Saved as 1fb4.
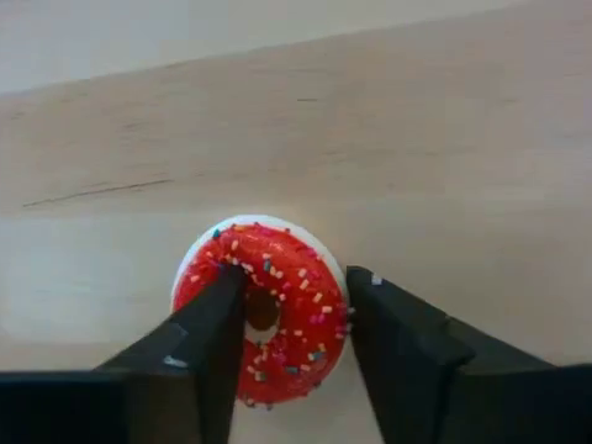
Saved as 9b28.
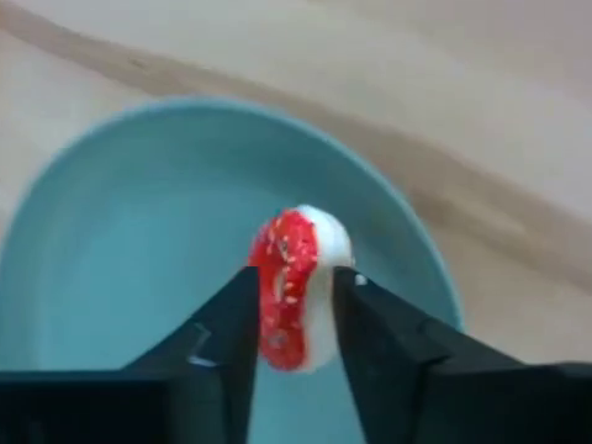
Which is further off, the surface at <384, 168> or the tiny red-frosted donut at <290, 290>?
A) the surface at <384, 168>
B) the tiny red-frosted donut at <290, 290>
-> A) the surface at <384, 168>
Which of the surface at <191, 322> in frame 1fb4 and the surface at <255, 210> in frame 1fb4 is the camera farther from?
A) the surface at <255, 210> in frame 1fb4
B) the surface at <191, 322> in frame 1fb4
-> A) the surface at <255, 210> in frame 1fb4
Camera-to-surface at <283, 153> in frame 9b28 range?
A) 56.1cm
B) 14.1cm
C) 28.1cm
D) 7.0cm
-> B) 14.1cm
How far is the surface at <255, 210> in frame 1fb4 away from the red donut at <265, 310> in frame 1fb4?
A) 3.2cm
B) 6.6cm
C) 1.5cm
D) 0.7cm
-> A) 3.2cm
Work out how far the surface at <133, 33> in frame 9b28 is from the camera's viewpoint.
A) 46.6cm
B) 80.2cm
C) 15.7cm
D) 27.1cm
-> C) 15.7cm
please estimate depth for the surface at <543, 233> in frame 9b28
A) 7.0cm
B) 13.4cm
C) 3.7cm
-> B) 13.4cm
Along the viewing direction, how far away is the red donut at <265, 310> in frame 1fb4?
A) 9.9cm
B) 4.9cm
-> A) 9.9cm
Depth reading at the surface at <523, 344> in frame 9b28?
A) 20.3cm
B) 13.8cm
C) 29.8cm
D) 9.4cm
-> B) 13.8cm
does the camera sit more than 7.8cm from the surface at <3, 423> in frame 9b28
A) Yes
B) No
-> B) No
